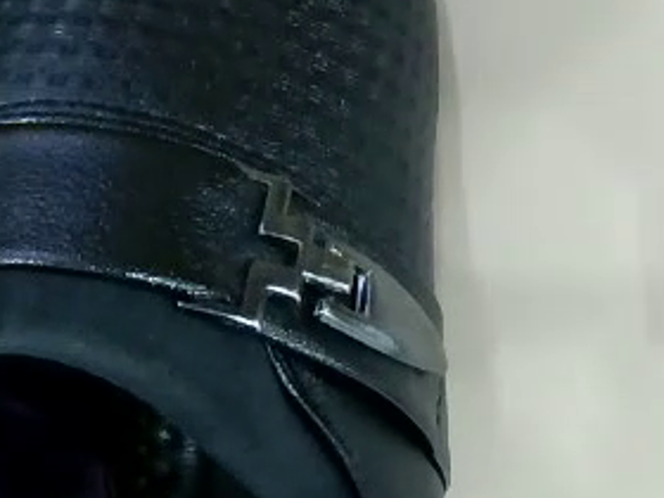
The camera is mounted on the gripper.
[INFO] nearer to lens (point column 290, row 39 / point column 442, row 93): point column 290, row 39
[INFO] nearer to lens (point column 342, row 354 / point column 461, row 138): point column 342, row 354
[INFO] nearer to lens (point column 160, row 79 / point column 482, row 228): point column 160, row 79
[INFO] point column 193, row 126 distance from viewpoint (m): 0.12
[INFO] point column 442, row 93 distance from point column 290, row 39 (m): 0.06
